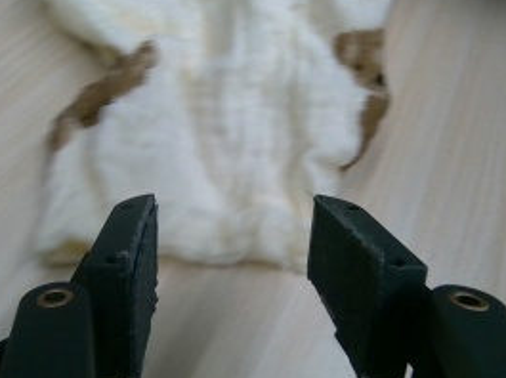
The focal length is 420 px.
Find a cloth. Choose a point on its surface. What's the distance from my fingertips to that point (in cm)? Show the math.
Where the fingertips would meet: pixel (234, 230), depth ≈ 11.4 cm
Cloth: pixel (224, 128), depth ≈ 19.0 cm
Ahead = object depth - fingertip depth = 19.0 - 11.4 = 7.6 cm
Right of the fingertips ≈ 0.2 cm
Down from the fingertips ≈ -4.1 cm
Distance = √(ahead² + right² + down²) = √(7.6² + 0.2² + (-4.1)²) = 8.6 cm
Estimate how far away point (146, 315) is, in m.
0.086
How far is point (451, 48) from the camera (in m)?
0.247
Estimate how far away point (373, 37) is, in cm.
22.6
